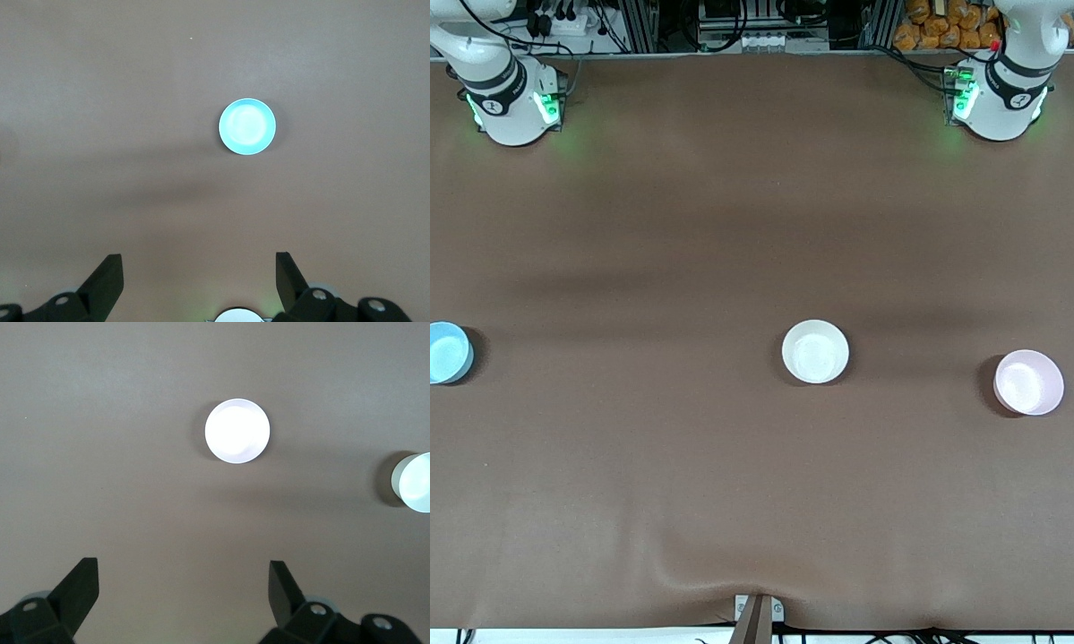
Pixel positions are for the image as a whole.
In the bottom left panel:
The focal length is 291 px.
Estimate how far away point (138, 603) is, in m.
0.65
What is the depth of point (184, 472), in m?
0.59
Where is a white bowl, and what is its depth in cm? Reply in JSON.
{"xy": [419, 481], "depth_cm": 57.0}
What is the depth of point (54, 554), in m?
0.63
